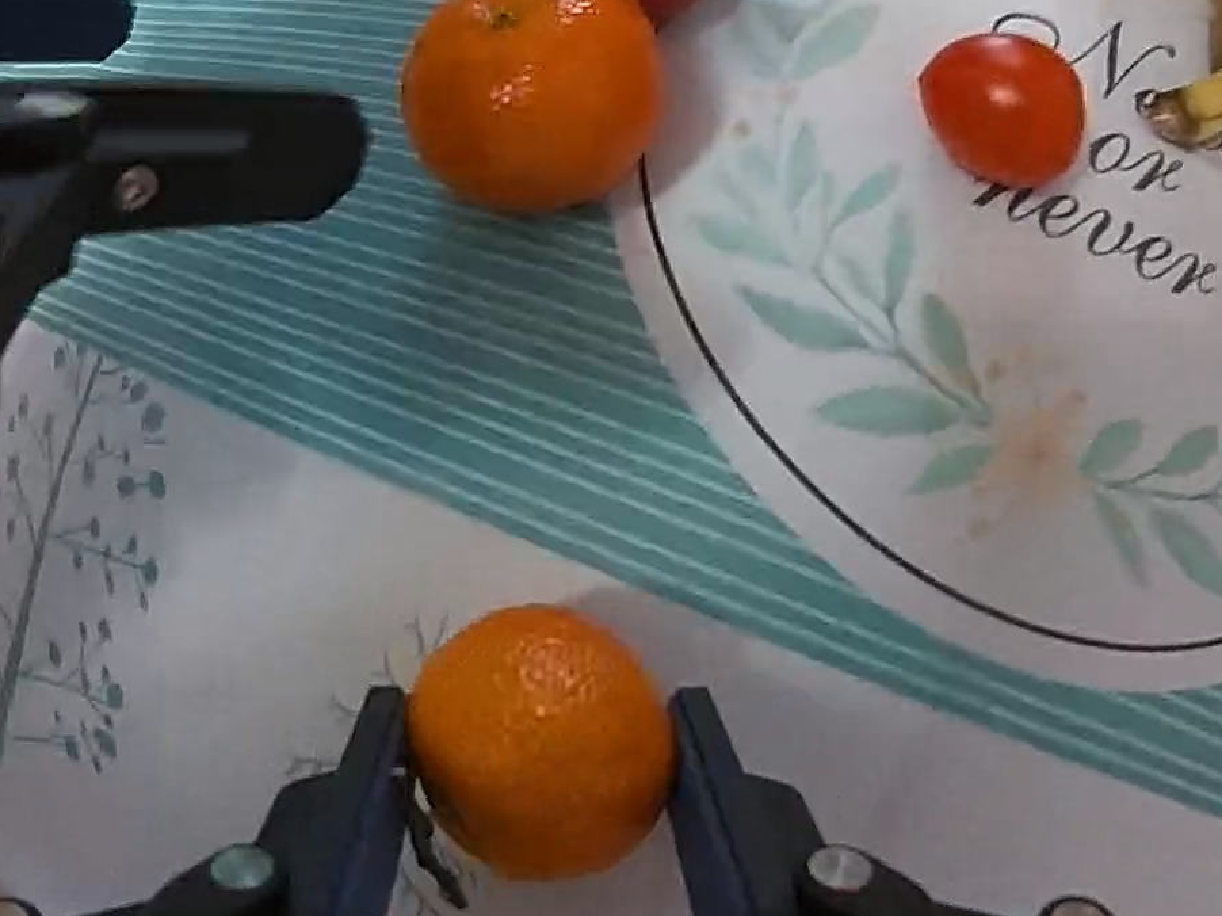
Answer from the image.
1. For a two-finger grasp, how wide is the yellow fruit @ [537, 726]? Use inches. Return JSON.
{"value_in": 1.4}
